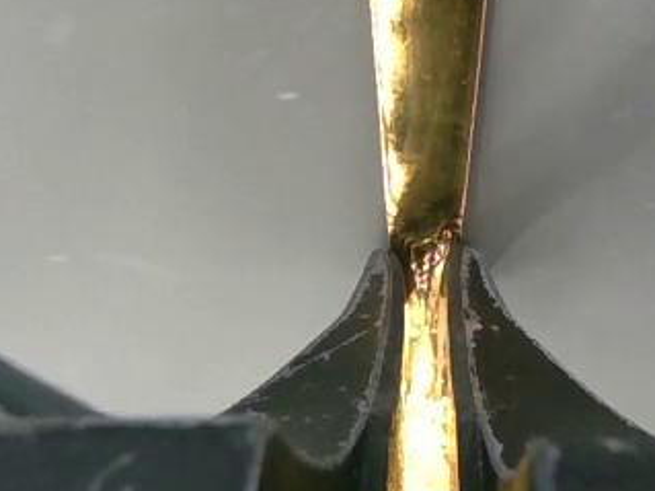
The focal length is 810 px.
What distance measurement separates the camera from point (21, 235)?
0.541ft

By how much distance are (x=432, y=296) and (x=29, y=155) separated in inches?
3.21

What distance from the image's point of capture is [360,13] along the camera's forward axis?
0.126 metres

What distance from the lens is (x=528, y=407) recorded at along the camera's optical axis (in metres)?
0.079

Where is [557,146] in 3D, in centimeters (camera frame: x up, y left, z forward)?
(1.6, -3.9, 13.2)

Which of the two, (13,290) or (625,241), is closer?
(625,241)

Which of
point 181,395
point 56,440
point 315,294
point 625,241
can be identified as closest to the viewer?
point 56,440

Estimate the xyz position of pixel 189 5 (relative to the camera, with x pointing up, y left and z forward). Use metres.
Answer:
(0.039, 0.022, 0.131)

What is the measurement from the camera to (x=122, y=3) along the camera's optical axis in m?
0.133

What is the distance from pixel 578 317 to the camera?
0.150 meters

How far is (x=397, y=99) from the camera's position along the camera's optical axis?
0.128 meters

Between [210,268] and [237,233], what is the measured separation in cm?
1.0

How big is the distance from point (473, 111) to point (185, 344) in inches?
3.14

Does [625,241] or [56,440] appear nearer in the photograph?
[56,440]

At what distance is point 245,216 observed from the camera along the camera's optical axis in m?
0.152

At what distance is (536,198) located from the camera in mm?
138

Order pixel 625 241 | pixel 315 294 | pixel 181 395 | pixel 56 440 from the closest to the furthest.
pixel 56 440, pixel 625 241, pixel 315 294, pixel 181 395

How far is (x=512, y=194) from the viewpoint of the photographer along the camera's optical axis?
0.454ft

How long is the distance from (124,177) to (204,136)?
0.018 metres

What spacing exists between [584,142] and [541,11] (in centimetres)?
2.4

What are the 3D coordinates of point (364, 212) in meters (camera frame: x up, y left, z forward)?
(0.006, -0.007, 0.147)

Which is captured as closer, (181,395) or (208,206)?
(208,206)

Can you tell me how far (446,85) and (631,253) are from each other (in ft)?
0.155
